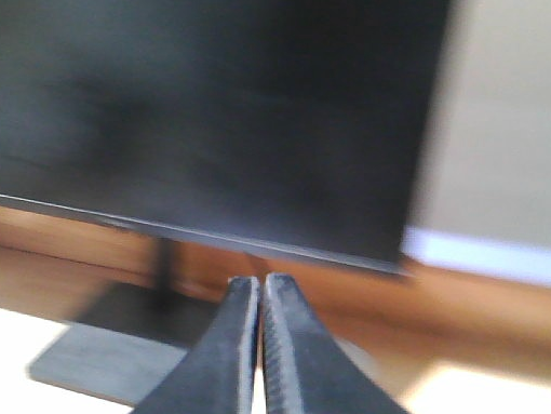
Q: What is the direct line distance between the surface at (350, 56) and the surface at (259, 34) in cm?
A: 7.4 cm
Q: From the camera, how far is the surface at (188, 120) in cm?
A: 45.9 cm
Q: what's the real distance the surface at (505, 390) to the surface at (26, 157)
In cm, please.
A: 53.3 cm
Q: Find the depth of the surface at (271, 91). In cm, please.
A: 43.6 cm
Q: How far away does the surface at (437, 57) sit from the point where this was shot in cm?
A: 39.8 cm
Q: For this image, determine the depth of the surface at (259, 34). In cm, please.
A: 42.0 cm
Q: Depth-wise, the surface at (350, 56) or the surface at (26, 157): which comes first?
A: the surface at (350, 56)
